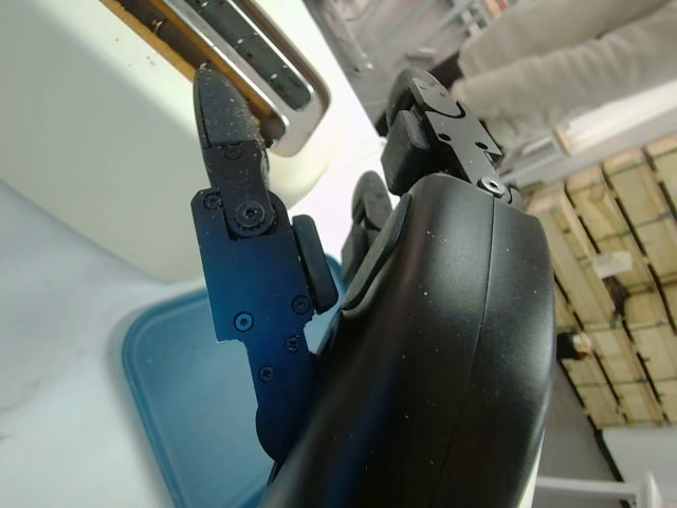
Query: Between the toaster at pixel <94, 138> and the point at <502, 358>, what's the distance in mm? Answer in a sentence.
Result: From the toaster at pixel <94, 138> to the point at <502, 358> it is 168mm.
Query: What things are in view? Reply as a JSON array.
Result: ["black robot hand", "toaster", "blue tray", "white table", "wooden crates"]
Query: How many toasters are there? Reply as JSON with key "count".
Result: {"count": 1}
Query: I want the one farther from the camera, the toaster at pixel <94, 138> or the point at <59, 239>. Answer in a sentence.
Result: As for the toaster at pixel <94, 138> and the point at <59, 239>, the farther away is the point at <59, 239>.
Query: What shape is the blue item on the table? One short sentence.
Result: It looks rectangular with rounded corners.
